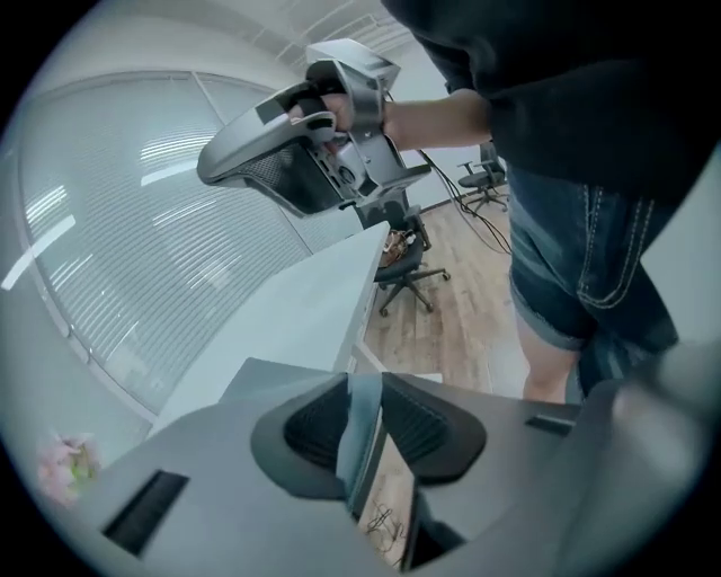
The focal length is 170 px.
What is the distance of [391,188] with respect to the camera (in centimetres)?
14.1

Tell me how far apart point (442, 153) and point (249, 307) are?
135.17 inches

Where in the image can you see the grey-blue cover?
(364,419)

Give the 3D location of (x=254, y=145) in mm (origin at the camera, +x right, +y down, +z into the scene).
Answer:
(-75, -101, 85)

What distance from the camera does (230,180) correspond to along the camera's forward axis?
0.10m

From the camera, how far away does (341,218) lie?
1446 mm

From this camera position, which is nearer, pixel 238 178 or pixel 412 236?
pixel 238 178

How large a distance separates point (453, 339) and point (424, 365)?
9.67 inches

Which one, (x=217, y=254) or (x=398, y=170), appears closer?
(x=398, y=170)

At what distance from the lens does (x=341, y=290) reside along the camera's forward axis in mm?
298

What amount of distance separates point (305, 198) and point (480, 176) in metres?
2.67

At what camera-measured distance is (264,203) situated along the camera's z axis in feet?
2.62

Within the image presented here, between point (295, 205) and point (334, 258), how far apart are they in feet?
1.05

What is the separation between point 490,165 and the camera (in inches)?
59.21

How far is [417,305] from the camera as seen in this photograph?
1.30 m

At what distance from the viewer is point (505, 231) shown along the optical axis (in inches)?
56.01

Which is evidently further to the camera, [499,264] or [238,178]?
[499,264]

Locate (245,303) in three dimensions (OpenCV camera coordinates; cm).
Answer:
(-48.3, 6.0, 62.2)
